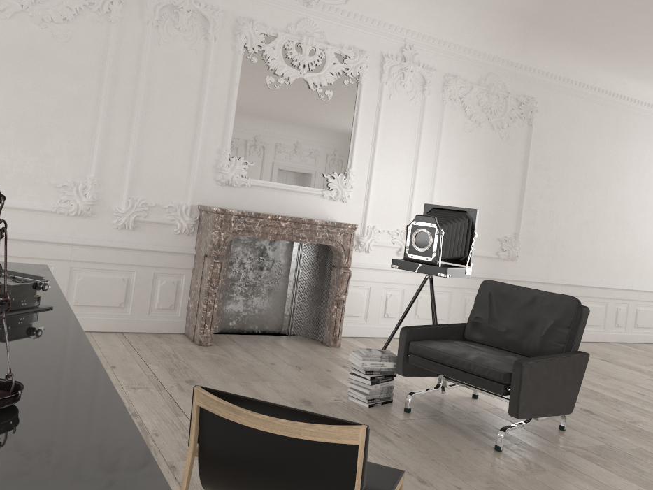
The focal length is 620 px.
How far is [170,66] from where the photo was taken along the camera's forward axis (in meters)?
5.59

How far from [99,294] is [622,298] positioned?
23.5ft

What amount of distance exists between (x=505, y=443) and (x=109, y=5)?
470 cm

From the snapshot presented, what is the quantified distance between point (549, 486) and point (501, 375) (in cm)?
67

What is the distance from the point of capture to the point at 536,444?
4.20 metres

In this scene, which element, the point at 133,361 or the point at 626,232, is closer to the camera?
the point at 133,361

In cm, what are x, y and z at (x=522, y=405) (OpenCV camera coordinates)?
(120, 97, 389)

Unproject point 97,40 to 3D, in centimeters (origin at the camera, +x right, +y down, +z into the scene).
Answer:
(-201, -180, 526)

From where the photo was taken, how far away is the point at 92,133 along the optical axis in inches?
210

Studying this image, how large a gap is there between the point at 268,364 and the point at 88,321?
5.46ft

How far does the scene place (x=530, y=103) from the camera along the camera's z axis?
7723mm

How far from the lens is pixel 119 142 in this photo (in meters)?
5.46

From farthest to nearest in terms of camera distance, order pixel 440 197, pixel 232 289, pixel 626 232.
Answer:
pixel 626 232, pixel 440 197, pixel 232 289

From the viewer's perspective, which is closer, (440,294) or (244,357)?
(244,357)

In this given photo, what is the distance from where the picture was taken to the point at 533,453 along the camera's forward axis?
4034 millimetres

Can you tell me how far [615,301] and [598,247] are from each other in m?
0.87

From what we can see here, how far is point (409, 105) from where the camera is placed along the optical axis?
22.7 feet

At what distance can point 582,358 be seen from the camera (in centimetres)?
442

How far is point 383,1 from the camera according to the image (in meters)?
6.48

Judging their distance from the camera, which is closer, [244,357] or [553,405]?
[553,405]

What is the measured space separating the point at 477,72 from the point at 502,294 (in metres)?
3.52

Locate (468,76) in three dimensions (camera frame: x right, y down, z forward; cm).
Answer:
(170, -201, 728)

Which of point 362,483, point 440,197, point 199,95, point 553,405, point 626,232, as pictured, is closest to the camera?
point 362,483
